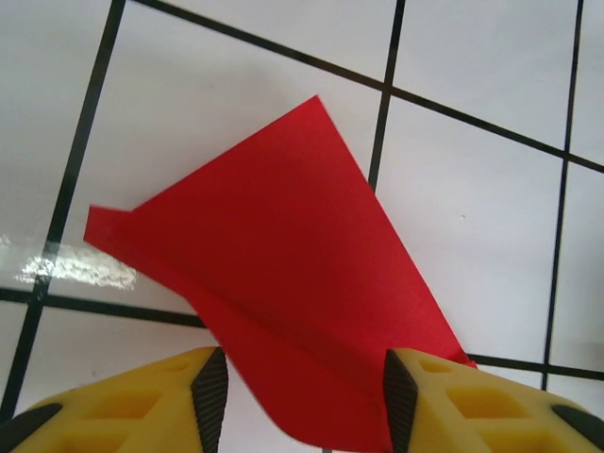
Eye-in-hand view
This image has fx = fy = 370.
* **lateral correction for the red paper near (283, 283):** Left: 0.7 cm.
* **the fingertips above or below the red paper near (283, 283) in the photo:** Below.
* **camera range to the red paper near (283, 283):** 13.0 cm.
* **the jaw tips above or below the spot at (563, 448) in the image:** Above.
